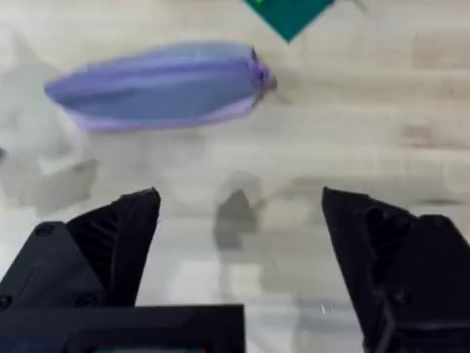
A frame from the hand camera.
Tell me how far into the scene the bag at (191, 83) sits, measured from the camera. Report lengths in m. 0.333 meters.
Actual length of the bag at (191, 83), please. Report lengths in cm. 21.0 centimeters.
